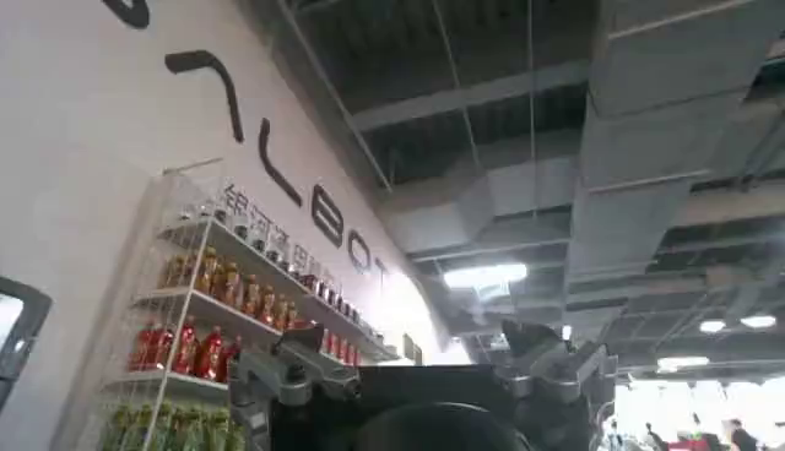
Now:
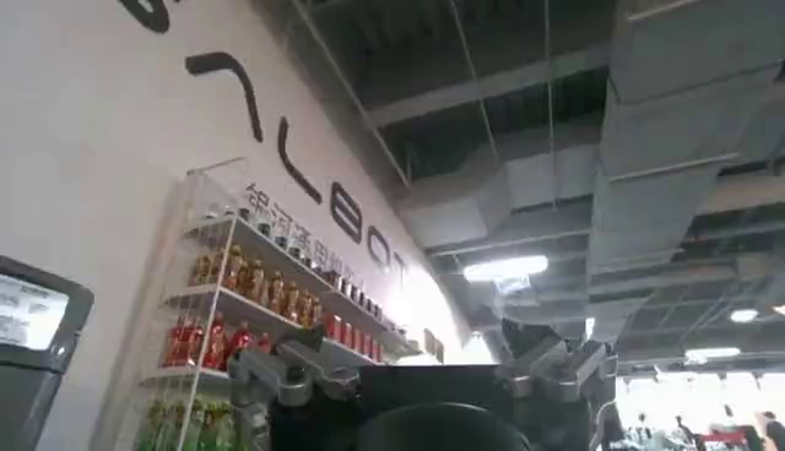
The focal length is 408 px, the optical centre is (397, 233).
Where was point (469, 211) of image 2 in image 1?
[451, 217]
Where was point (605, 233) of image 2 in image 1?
[584, 243]
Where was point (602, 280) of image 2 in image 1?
[580, 288]
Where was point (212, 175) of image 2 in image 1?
[189, 176]
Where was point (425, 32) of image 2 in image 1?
[411, 39]
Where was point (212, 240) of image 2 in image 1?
[186, 242]
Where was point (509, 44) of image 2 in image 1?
[493, 55]
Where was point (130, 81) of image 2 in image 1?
[106, 77]
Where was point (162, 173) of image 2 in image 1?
[137, 171]
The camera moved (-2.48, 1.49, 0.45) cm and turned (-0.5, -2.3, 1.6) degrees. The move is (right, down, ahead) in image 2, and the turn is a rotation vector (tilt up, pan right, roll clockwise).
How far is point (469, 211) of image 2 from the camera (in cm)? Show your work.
In image 1: (451, 217)
Lens distortion: small
With the camera's turn undone = (451, 217) rotated by (0.5, 2.3, -1.6) degrees = (467, 212)
Shift in x = 467 - 469 = -2 px, too small to triangulate
Depth ~ 471.5 cm
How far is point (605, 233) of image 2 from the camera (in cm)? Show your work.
In image 1: (584, 243)
Lens distortion: small
With the camera's turn undone = (584, 243) rotated by (0.5, 2.3, -1.6) degrees = (604, 234)
Shift in x = 604 - 605 = -1 px, too small to triangulate
Depth ~ 489.7 cm
